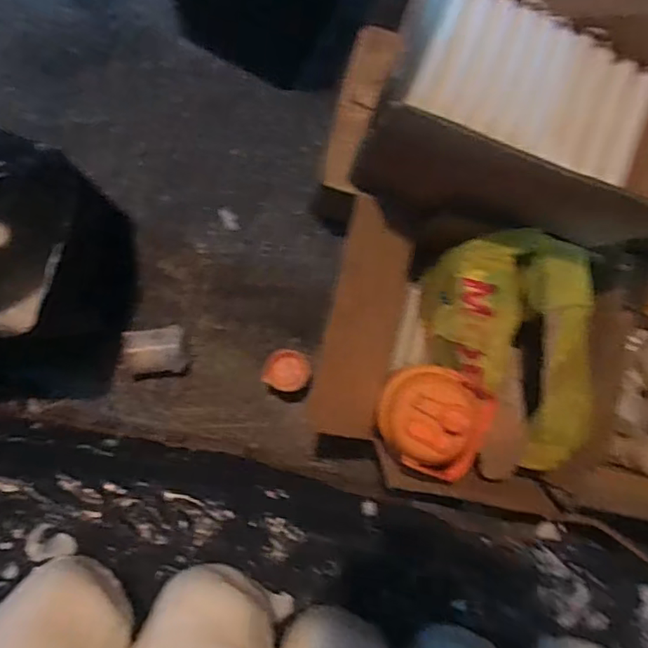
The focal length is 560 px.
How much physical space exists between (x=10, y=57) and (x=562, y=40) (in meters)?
0.93

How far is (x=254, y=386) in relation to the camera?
3.328 ft

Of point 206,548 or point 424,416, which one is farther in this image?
point 424,416

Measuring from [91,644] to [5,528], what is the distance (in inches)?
3.80

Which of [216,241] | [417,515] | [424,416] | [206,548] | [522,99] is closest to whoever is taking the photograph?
[206,548]

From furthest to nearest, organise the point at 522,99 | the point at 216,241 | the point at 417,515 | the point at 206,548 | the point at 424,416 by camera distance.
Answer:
the point at 216,241, the point at 522,99, the point at 424,416, the point at 417,515, the point at 206,548

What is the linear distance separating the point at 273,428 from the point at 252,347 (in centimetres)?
15.5

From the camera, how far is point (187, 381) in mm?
966

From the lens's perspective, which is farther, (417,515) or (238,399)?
(238,399)

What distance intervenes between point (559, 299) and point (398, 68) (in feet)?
1.18

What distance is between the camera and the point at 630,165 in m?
0.72

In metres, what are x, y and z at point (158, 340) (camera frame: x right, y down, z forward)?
(-0.274, 0.027, 0.921)

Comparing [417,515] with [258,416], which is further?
[258,416]

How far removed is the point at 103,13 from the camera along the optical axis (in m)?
1.02

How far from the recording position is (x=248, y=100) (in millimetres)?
1047

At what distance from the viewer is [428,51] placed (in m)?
0.69

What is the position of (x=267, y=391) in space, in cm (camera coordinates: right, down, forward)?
(-10.2, 12.2, 100.6)

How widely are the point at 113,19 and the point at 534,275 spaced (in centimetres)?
87.2

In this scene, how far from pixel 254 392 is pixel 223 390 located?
57 mm

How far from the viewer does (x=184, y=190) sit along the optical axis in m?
1.03

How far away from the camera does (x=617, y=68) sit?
70.2 cm

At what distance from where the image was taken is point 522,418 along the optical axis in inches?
28.69

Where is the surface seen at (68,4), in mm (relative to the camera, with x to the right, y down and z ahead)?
(-465, -581, 1011)
